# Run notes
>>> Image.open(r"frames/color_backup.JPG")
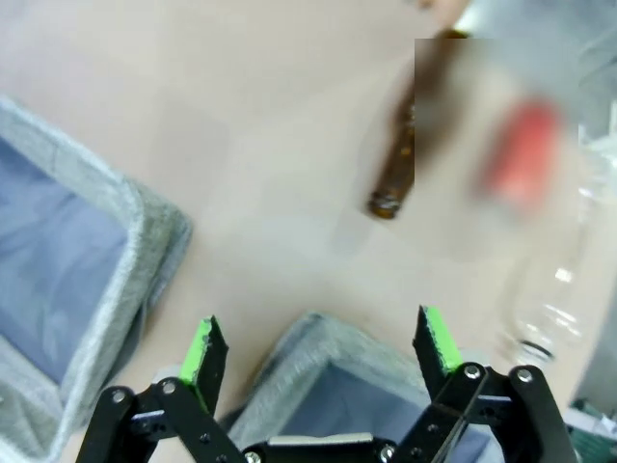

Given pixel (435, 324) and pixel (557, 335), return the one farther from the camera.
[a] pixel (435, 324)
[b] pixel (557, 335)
b
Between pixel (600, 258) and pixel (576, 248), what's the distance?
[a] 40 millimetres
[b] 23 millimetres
a
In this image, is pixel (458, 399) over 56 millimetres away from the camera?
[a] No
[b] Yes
b
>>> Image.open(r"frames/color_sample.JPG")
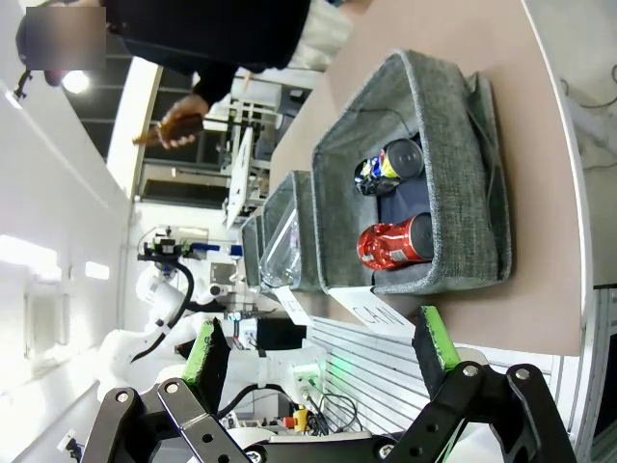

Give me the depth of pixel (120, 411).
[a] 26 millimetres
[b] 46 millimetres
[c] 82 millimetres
c
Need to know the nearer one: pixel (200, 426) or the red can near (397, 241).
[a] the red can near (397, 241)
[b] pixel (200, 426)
b
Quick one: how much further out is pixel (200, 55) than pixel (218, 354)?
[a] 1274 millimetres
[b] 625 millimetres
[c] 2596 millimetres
b
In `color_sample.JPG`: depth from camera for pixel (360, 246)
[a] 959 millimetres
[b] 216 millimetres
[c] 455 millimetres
c
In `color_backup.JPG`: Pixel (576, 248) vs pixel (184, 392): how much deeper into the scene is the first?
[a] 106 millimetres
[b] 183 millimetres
b
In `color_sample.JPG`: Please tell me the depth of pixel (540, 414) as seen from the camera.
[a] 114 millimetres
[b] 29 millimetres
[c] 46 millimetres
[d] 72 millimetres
d
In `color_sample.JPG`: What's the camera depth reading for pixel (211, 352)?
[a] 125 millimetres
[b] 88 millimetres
a
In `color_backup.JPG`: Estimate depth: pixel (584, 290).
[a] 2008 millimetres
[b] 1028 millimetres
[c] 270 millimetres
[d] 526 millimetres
c
